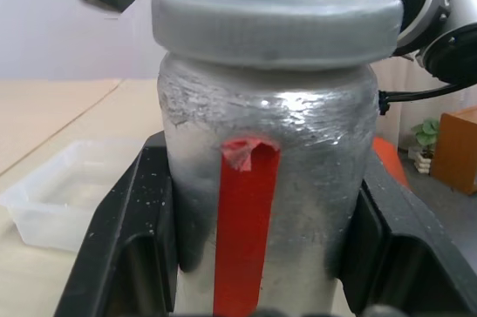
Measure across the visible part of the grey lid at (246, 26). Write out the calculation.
Actual size ≈ 4.4 cm
Opposite edges: (153, 26), (399, 26)
Apparent size = 399 - 153 = 246 px
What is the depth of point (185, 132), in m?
0.06
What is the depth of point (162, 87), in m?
0.07
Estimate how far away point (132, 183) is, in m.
0.07
